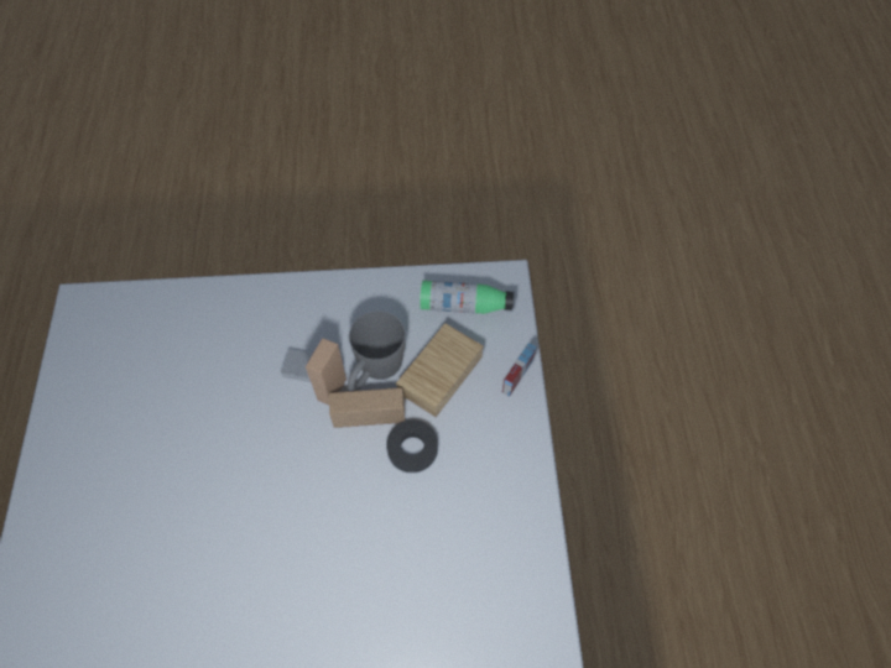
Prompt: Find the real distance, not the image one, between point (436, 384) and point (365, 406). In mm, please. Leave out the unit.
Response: 104

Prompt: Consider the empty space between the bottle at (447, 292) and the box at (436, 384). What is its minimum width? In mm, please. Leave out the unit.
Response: 32

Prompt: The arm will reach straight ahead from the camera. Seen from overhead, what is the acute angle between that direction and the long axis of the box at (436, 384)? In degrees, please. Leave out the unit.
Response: 36

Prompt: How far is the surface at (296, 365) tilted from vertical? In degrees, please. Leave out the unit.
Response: 90

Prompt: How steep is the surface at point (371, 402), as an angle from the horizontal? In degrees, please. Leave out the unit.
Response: 0

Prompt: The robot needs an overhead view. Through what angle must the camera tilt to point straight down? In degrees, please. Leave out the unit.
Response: 30

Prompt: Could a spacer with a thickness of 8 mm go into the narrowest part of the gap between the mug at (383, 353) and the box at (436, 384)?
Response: Yes

